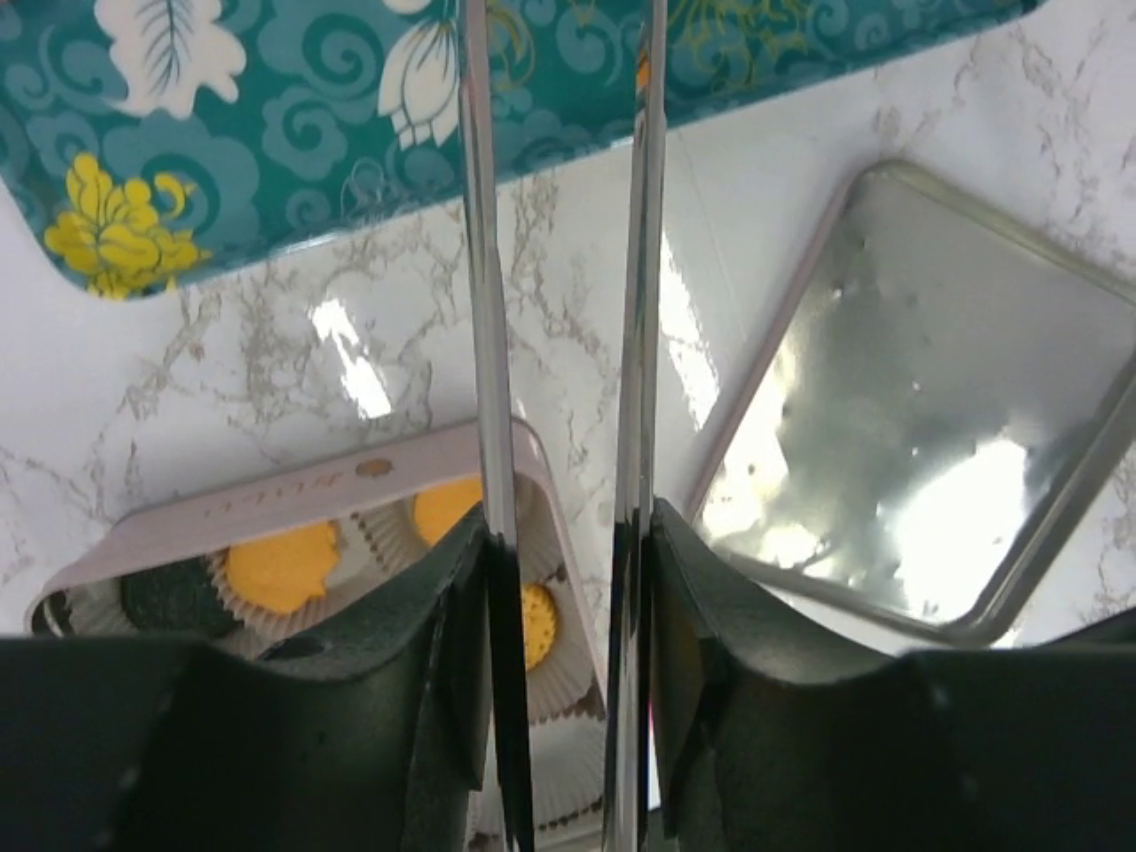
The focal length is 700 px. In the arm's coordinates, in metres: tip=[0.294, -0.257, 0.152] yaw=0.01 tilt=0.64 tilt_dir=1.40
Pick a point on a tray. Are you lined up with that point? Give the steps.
Tray: pixel (936, 416)
Spot straight below the gripper: (528, 390)
Error right in the picture ≈ 0.184 m
Error up in the picture ≈ -0.019 m
Picture right, in the arm's axes = (cos(yaw), sin(yaw)) = (cos(0.01), sin(0.01)) = (1.000, 0.010)
Picture up, in the arm's axes = (-sin(yaw), cos(yaw)) = (-0.010, 1.000)
Move = error right · picture right + error up · picture up = 0.184 · (1.000, 0.010) + (-0.019) · (-0.010, 1.000) = (0.184, -0.017) m
Goal = tip + move = (0.294, -0.257) + (0.184, -0.017) = (0.478, -0.274) m
Length of the move = √(0.184² + (-0.017)²) = 0.185 m
Lined up (within 0.02 m)? 0.185 ≥ 0.02, so no
